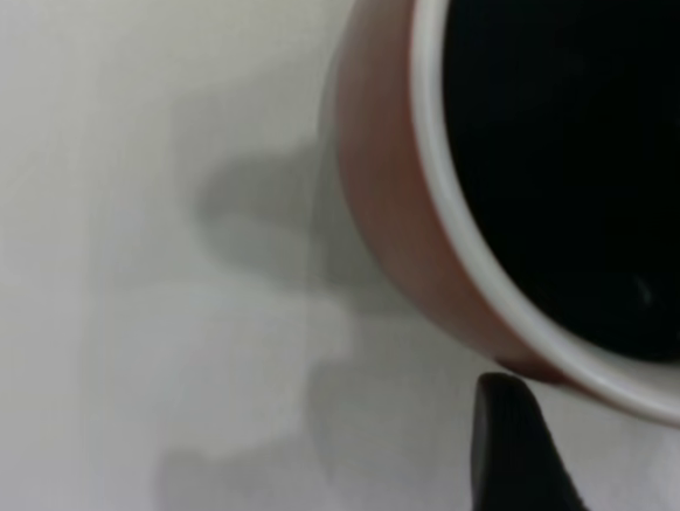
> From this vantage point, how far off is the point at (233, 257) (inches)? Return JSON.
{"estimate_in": 7}
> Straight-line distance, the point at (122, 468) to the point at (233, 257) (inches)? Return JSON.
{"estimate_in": 2}
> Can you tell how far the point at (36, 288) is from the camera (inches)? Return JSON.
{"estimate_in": 7}
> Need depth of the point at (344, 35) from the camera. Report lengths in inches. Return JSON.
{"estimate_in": 7}
